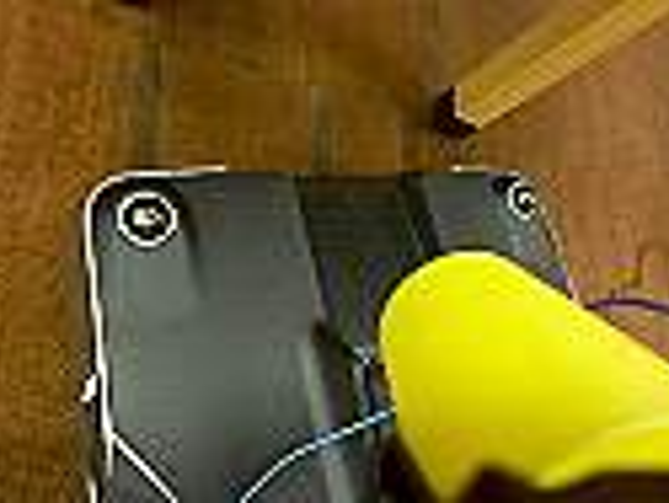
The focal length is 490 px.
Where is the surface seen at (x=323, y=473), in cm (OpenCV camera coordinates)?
(-1.0, 21.1, 46.0)

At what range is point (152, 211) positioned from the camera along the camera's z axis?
47.2cm

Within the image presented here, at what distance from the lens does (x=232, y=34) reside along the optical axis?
89.3 cm

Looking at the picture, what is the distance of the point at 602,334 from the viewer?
129 mm

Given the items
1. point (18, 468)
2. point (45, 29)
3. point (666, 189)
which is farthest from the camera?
point (666, 189)

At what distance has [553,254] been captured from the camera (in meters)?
0.743

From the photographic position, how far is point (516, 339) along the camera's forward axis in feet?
0.413

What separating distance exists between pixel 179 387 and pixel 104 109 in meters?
0.511

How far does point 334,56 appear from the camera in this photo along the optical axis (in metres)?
0.998

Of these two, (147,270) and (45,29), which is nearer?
(147,270)

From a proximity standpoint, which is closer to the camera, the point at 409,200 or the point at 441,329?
the point at 441,329

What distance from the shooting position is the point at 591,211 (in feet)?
4.307

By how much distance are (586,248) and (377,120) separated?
2.206 ft

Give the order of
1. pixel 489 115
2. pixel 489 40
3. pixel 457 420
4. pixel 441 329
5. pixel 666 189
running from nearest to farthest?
pixel 457 420 → pixel 441 329 → pixel 489 115 → pixel 489 40 → pixel 666 189

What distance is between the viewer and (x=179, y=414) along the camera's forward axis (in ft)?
1.439

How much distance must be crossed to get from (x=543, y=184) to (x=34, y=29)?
111.8 centimetres

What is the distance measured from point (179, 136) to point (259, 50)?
0.810 ft

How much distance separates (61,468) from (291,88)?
0.723m

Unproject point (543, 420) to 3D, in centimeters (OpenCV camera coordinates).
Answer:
(4.3, 3.5, 10.0)

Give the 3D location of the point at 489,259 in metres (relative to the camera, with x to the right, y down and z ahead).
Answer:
(0.053, 0.003, 0.166)

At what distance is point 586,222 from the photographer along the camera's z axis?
1.292m

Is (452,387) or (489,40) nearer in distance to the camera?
(452,387)

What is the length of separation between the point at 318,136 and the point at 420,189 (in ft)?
1.117
